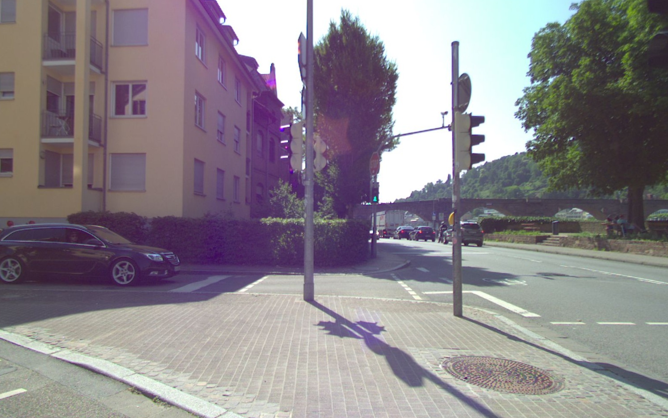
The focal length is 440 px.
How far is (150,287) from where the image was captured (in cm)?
1024

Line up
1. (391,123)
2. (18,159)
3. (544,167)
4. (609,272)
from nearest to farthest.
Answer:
(609,272), (18,159), (391,123), (544,167)

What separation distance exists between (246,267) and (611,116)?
81.9 ft

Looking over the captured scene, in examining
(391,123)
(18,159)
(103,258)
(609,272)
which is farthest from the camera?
(391,123)

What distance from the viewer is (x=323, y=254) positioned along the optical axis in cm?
1516

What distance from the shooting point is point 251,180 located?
93.6ft

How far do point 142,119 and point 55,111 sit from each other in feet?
17.7

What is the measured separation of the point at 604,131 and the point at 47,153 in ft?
107

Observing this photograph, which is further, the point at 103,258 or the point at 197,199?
the point at 197,199

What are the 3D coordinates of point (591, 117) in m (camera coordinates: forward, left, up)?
(30.88, -16.89, 5.88)

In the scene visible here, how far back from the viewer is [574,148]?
3558 cm

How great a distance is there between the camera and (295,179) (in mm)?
40430

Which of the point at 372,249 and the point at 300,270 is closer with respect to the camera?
the point at 300,270

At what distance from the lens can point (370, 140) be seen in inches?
767

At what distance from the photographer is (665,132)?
30.0 metres

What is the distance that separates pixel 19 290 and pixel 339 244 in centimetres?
933

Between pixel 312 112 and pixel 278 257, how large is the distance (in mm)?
7937

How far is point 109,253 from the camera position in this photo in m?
9.94

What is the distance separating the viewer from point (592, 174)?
30.9 m

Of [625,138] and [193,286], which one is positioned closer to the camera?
[193,286]

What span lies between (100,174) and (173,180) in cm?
299

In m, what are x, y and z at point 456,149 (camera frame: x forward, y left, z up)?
(6.96, -1.85, 0.88)

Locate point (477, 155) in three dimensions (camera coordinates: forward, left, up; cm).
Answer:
(677, -211, 77)
